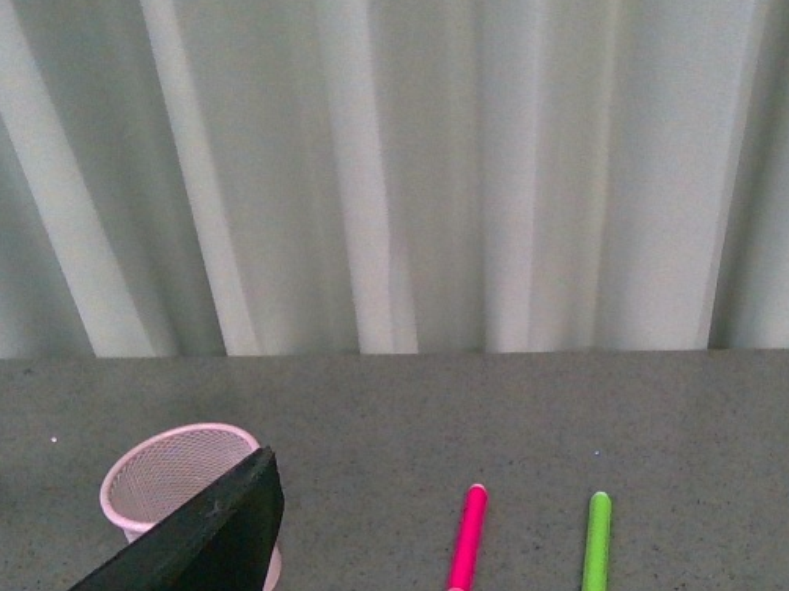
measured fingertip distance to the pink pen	0.357 metres
